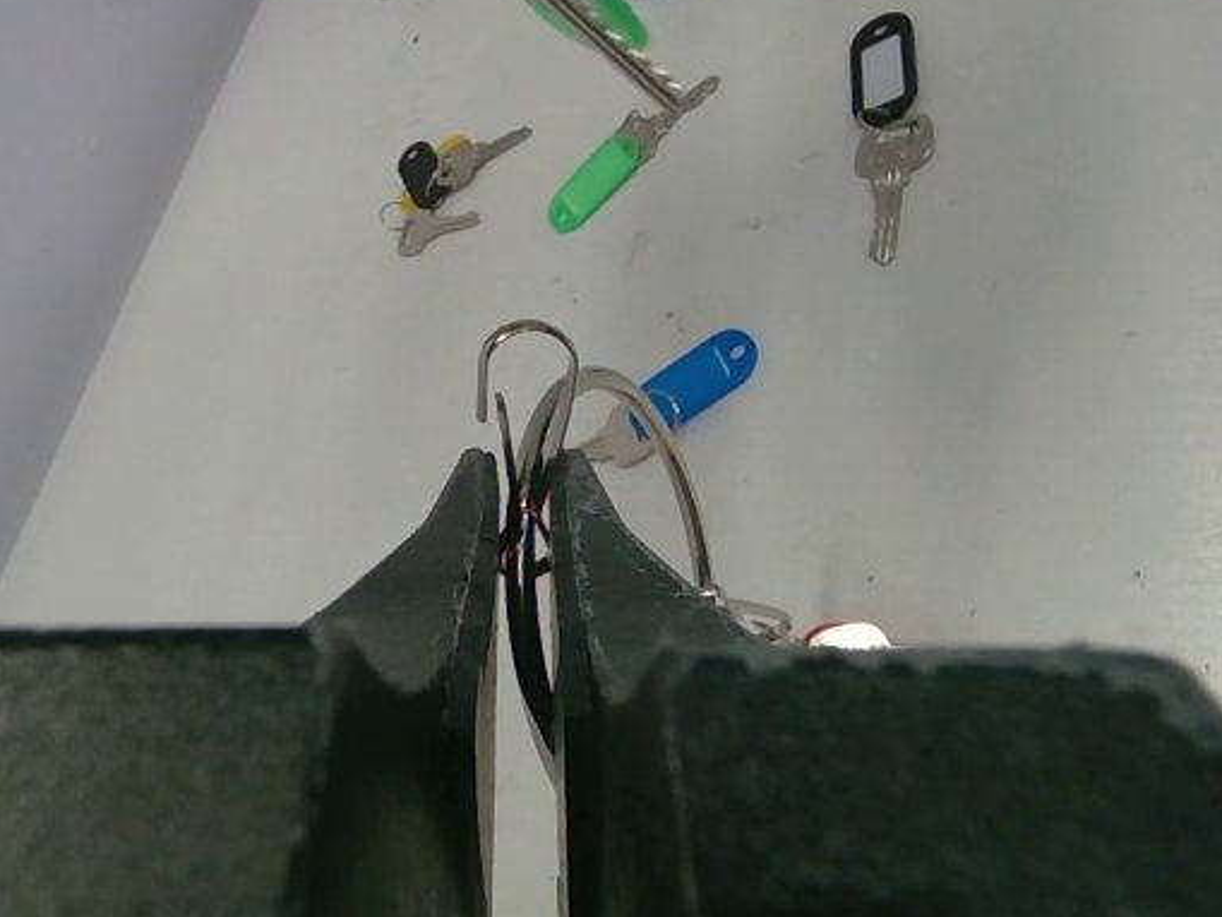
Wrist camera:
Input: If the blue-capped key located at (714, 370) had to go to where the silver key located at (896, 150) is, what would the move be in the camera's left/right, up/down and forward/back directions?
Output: 0.057 meters to the right, 0.071 meters up, 0.006 meters back.
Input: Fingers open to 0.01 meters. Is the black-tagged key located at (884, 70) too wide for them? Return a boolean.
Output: True
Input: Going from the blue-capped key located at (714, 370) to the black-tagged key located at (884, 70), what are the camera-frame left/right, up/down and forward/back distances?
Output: 0.059 meters to the right, 0.101 meters up, 0.009 meters forward.
